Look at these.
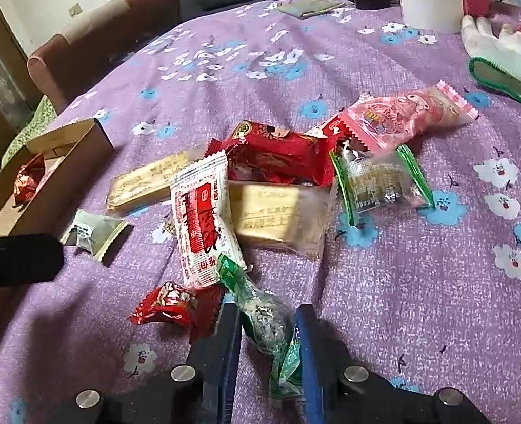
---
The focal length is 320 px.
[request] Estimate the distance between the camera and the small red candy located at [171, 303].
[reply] It's 5.2 inches away.
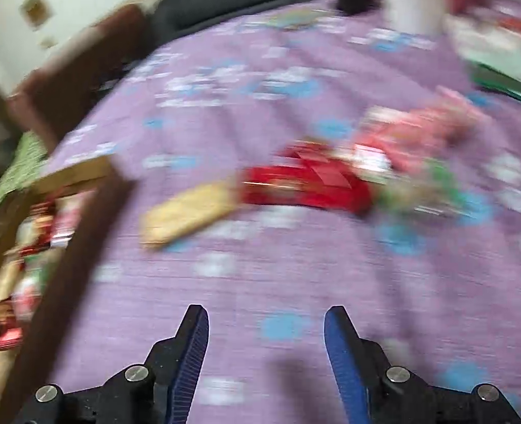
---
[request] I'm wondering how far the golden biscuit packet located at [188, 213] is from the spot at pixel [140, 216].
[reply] That's roughly 2.4 inches.
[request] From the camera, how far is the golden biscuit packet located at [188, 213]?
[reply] Somewhere near 8.8 inches.
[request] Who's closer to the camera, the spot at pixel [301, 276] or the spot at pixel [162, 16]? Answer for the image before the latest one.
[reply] That would be the spot at pixel [301, 276].
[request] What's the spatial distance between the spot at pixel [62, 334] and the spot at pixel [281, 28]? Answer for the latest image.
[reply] Just about 20.0 inches.
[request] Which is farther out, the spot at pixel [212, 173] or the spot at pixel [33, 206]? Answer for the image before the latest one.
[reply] The spot at pixel [33, 206] is further.
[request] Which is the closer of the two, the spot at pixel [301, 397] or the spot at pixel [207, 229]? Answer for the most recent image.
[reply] The spot at pixel [301, 397] is in front.
